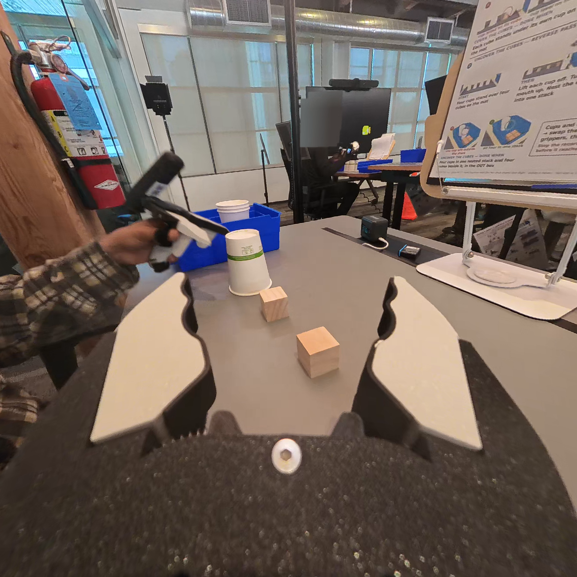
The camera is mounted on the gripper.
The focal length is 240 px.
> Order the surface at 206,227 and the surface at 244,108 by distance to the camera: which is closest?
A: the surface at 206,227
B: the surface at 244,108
A
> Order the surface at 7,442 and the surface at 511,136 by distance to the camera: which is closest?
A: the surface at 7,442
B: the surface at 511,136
A
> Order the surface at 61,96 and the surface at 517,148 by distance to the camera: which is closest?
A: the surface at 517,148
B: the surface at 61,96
A
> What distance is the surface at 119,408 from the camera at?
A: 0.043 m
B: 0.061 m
B
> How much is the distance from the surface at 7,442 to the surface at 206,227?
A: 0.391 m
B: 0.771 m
A
